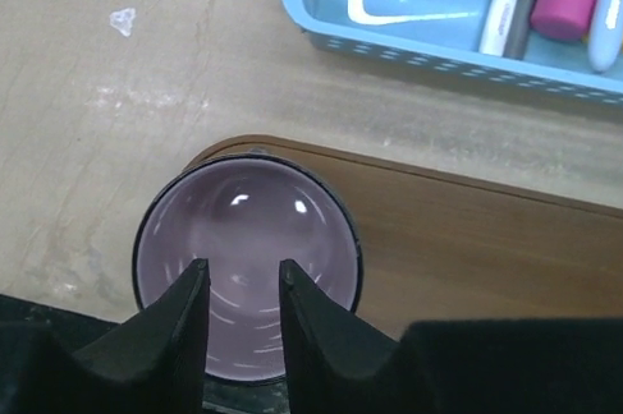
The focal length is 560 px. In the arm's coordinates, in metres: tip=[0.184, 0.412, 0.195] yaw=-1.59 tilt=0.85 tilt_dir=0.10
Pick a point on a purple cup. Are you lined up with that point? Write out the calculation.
Purple cup: at (200, 220)
Spot straight below the gripper: (285, 225)
Error right in the picture ≈ -0.033 m
Error up in the picture ≈ 0.007 m
Picture right, in the arm's axes = (cos(yaw), sin(yaw)) = (cos(-1.59), sin(-1.59)) = (-0.019, -1.000)
Picture up, in the arm's axes = (-sin(yaw), cos(yaw)) = (1.000, -0.019)
Move = error right * picture right + error up * picture up = -0.033 * (-0.019, -1.000) + 0.007 * (1.000, -0.019) = (0.008, 0.033) m
Goal = tip + move = (0.184, 0.412) + (0.008, 0.033) = (0.192, 0.445) m
Length of the move = sqrt(0.008^2 + 0.033^2) = 0.034 m
Lined up (within 0.02 m)? 0.034 >= 0.02, so no
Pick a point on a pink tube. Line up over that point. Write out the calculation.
Pink tube: at (560, 15)
Spot straight below the gripper: (285, 225)
Error right in the picture ≈ 0.146 m
Error up in the picture ≈ 0.110 m
Picture right, in the arm's axes = (cos(yaw), sin(yaw)) = (cos(-1.59), sin(-1.59)) = (-0.019, -1.000)
Picture up, in the arm's axes = (-sin(yaw), cos(yaw)) = (1.000, -0.019)
Move = error right * picture right + error up * picture up = 0.146 * (-0.019, -1.000) + 0.110 * (1.000, -0.019) = (0.107, -0.148) m
Goal = tip + move = (0.184, 0.412) + (0.107, -0.148) = (0.291, 0.264) m
Length of the move = sqrt(0.107^2 + (-0.148)^2) = 0.183 m
Lined up already (within 0.02 m)? 0.183 >= 0.02, so no
